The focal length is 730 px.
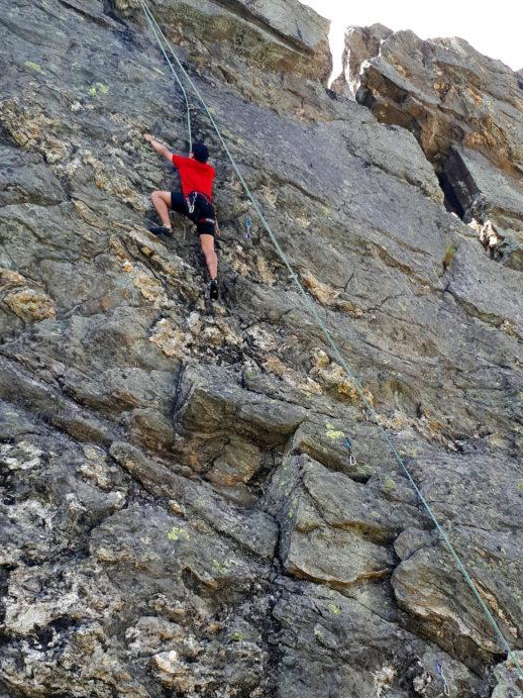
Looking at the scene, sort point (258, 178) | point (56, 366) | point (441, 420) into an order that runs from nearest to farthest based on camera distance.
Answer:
point (56, 366) < point (441, 420) < point (258, 178)

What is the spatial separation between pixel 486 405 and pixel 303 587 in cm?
361

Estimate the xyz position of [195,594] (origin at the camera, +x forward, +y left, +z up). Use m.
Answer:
(4.87, 0.45, -1.68)

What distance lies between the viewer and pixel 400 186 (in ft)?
35.4

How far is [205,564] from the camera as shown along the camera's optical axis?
16.5 ft

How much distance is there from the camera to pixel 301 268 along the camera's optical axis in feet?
27.5

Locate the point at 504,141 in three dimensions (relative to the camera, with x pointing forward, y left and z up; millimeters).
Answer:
(13164, -4275, 3636)

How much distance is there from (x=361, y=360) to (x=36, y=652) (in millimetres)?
4522

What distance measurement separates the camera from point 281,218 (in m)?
8.77

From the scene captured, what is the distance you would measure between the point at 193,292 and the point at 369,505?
2780 mm

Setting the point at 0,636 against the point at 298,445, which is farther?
the point at 298,445

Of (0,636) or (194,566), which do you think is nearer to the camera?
(0,636)

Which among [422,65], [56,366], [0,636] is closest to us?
[0,636]

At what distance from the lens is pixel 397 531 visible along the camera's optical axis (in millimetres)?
5840

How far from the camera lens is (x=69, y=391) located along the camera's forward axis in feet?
19.4

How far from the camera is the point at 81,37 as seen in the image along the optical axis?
9.61 meters

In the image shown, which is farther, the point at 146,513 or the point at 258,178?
the point at 258,178

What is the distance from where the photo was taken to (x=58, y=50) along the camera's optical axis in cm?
910

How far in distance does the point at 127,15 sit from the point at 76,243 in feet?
17.7

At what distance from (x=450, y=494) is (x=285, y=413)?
1.61 meters

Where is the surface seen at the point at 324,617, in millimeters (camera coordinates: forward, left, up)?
(4982, -440, -1874)

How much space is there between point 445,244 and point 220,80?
409 centimetres

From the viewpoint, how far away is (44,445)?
5278mm
